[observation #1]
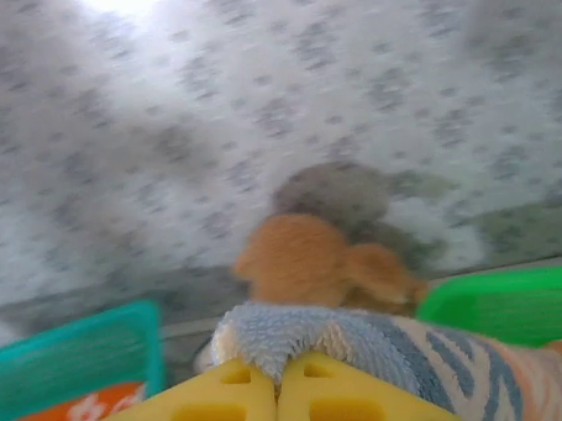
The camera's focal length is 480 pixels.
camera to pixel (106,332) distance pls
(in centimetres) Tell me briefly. Roughly 63.7 cm.
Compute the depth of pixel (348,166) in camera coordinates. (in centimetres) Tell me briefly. Estimated at 53.9 cm.
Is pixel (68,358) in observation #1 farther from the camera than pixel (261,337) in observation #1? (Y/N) Y
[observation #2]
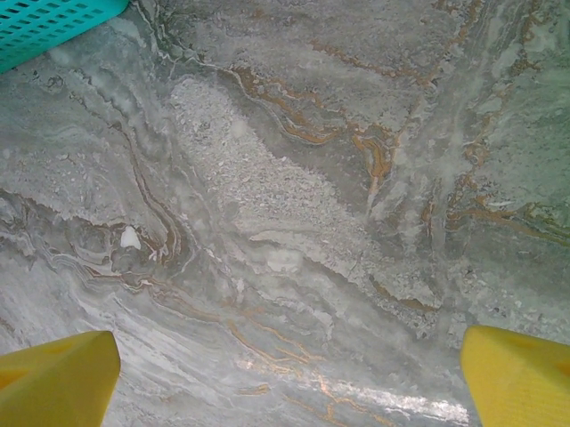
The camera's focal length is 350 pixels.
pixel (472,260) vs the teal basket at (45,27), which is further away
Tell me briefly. the teal basket at (45,27)
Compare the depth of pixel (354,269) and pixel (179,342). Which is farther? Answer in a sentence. That's pixel (179,342).
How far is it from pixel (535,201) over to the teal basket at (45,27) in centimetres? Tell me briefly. Around 34.3 cm, point to point.
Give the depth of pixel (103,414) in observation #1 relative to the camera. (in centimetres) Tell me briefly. 61.9 cm, roughly.
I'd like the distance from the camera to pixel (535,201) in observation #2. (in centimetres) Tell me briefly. 16.8 cm, roughly.
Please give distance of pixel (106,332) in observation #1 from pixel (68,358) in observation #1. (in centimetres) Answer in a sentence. It comes to 7.0 cm.
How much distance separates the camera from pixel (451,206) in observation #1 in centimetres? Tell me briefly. Roughly 58.4 cm.
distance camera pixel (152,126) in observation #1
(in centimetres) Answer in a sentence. It's about 50.3 cm away.
